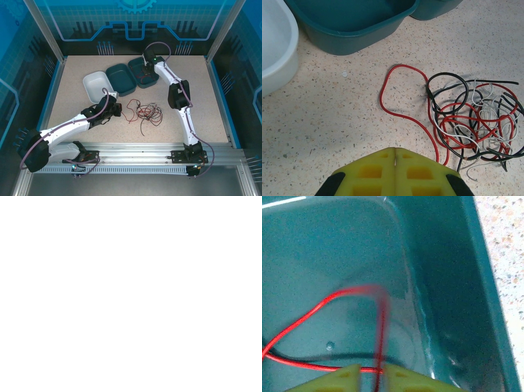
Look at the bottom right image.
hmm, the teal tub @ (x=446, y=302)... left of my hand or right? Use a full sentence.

The teal tub @ (x=446, y=302) is positioned to the gripper's right.

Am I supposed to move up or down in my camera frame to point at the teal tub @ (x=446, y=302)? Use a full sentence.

In the wrist camera image, pointing straight at the teal tub @ (x=446, y=302) requires the gripper to move up.

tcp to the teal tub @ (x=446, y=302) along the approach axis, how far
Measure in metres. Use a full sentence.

Counting only the direction the gripper points, the teal tub @ (x=446, y=302) is ahead of the jaw tips by 0.032 m.

